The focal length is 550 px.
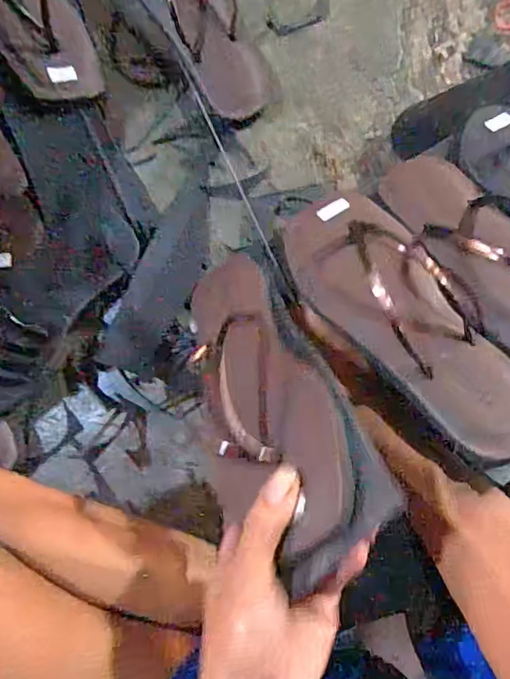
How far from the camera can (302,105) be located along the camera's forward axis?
0.577m

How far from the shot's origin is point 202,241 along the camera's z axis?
0.571 metres

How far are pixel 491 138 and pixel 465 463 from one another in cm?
27.8

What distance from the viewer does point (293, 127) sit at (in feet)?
1.883

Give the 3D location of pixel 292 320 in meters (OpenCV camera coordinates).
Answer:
(0.028, -0.012, 0.388)

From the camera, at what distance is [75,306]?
1.821ft

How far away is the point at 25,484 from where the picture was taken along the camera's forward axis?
38.2 cm

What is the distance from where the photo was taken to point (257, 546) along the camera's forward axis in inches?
10.85

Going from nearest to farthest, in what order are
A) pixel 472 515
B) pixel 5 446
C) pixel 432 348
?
pixel 472 515
pixel 432 348
pixel 5 446

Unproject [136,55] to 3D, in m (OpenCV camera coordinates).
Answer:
(-0.117, -0.286, 0.587)

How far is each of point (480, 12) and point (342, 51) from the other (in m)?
0.152

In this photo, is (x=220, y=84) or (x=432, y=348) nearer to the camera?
(x=432, y=348)

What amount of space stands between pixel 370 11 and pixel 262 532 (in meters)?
0.540

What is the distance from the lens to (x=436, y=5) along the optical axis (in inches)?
22.61

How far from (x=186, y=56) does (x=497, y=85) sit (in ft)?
1.007

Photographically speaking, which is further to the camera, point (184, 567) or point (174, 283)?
point (174, 283)

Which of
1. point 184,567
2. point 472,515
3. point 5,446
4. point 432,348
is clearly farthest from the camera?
point 5,446

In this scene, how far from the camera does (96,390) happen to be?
0.560 metres

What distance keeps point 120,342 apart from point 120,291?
0.165 ft

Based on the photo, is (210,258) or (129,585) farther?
(210,258)

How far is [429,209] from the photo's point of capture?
41.2 cm

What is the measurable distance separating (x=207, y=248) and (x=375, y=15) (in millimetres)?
296

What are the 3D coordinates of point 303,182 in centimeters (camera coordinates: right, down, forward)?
(5.2, -15.9, 56.7)
